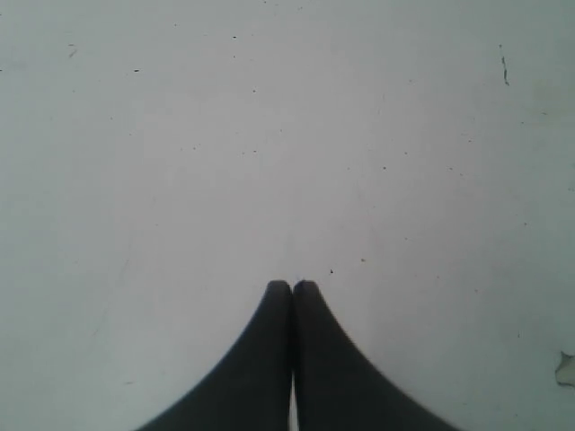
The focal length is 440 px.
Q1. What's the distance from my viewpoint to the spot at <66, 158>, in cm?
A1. ~29.3cm

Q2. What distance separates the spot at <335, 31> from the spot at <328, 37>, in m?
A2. ~0.009m

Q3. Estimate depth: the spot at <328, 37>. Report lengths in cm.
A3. ~35.8cm

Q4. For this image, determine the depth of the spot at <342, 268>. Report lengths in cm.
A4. ~25.0cm

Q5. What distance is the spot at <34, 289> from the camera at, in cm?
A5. ~24.5cm

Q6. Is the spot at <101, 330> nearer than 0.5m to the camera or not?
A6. yes

